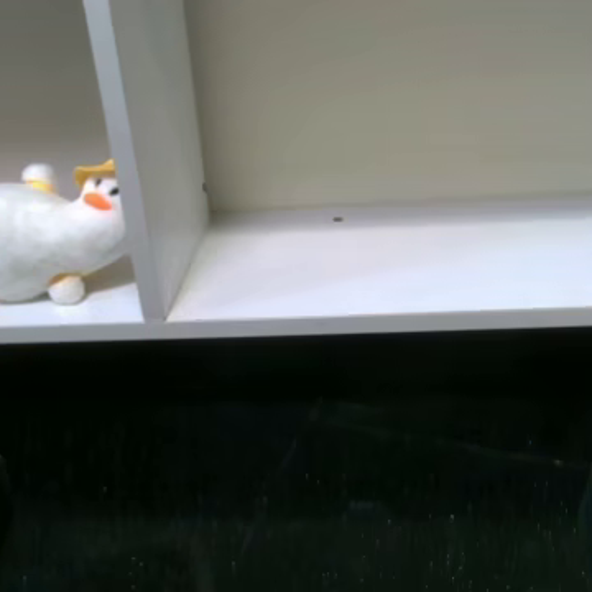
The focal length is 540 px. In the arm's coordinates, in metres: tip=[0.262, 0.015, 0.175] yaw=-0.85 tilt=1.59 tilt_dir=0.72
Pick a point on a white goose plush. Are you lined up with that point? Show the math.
White goose plush: pixel (41, 239)
Where the gripper would land, going straight down: below the image
Offset right in the image ≈ -0.146 m
Offset up in the image ≈ 0.234 m
Image right, in the arm's axes = (cos(yaw), sin(yaw)) = (cos(-0.85), sin(-0.85)) = (0.660, -0.751)
Image up, in the arm's axes = (-sin(yaw), cos(yaw)) = (0.751, 0.660)
Move = offset right * image right + offset up * image up = -0.146 * (0.660, -0.751) + 0.234 * (0.751, 0.660) = (0.079, 0.264) m
New position = tip + move = (0.262, 0.015) + (0.079, 0.264) = (0.341, 0.279) m
Length of the move = sqrt(0.079^2 + 0.264^2) = 0.276 m
Lined up (within 0.02 m)? 0.276 >= 0.02, so no
